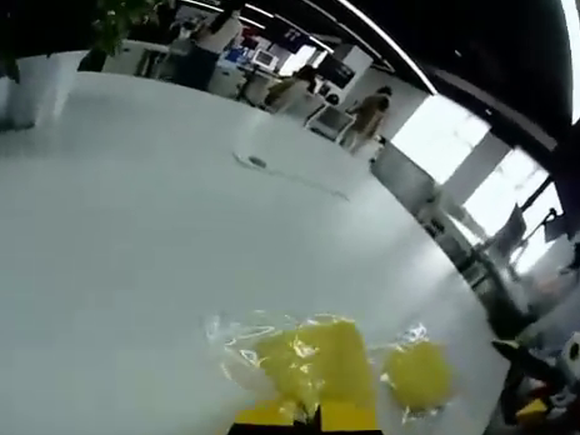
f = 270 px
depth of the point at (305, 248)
Roughly 352 millimeters.
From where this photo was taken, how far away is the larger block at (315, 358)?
Its depth is about 99 millimeters.
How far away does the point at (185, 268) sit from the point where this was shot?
About 224 millimeters.
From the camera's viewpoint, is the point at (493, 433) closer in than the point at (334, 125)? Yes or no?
yes
